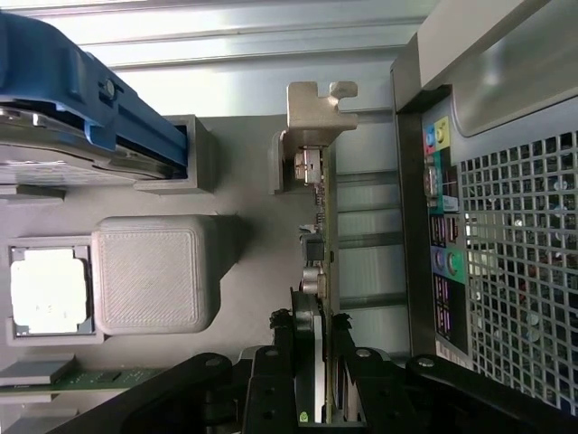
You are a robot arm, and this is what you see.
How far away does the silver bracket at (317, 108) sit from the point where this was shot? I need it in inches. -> It's 4.5in away.
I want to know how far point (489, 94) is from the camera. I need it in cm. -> Roughly 15.9cm from the viewpoint.
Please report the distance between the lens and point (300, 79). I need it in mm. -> The camera is 226mm from point (300, 79).
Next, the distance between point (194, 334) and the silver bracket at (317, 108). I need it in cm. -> Roughly 17.1cm in a straight line.
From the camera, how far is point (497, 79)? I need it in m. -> Looks like 0.161m.
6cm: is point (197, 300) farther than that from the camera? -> Yes.
